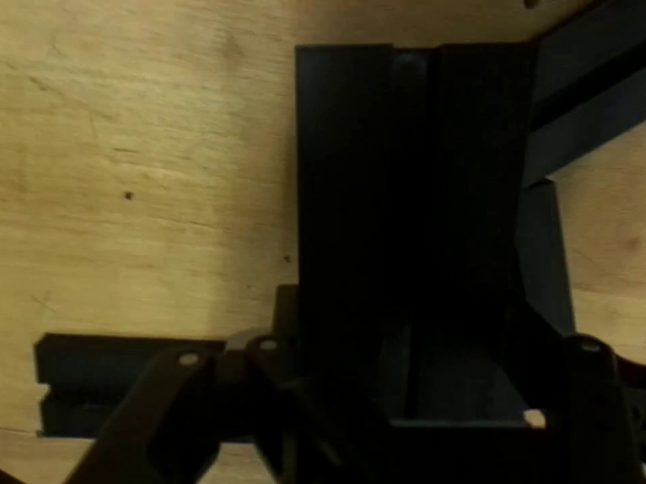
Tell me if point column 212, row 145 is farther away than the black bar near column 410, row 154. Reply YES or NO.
YES

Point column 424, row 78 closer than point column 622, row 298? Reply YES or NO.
YES

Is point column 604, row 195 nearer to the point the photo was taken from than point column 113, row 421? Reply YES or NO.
NO

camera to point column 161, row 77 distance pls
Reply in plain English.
243 mm, roughly.

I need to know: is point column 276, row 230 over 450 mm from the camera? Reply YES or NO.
NO

